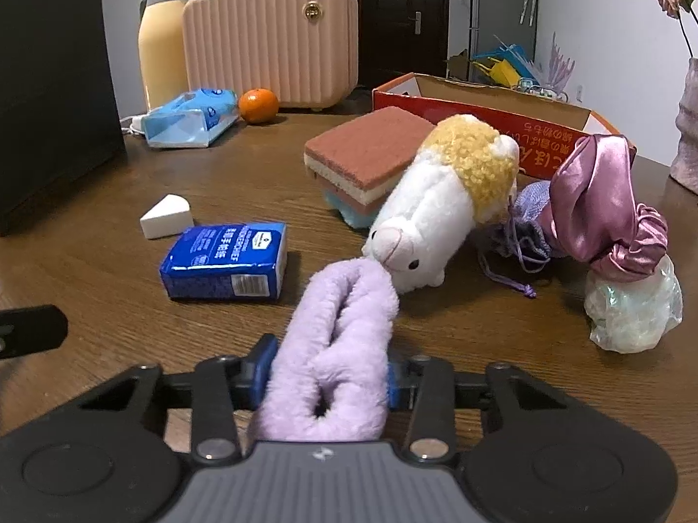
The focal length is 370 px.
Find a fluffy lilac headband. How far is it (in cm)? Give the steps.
Position in the image: (338, 344)
Endpoints: (280, 345), (387, 356)
Apparent size = sqrt((387 - 280)^2 + (356 - 345)^2) = 108 px
Physical size ≈ 3.4 cm
Distance = focal length * physical size / apparent size = 370 * 3.4 / 108 = 11.6 cm
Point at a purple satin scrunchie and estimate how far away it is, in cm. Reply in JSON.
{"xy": [602, 207], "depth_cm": 15.1}
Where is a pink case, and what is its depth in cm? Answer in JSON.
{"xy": [270, 41], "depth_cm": 52.3}
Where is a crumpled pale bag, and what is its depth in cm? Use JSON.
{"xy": [631, 310], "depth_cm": 14.5}
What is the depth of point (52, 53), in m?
0.305
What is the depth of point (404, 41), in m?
4.067
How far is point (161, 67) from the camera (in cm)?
60.5
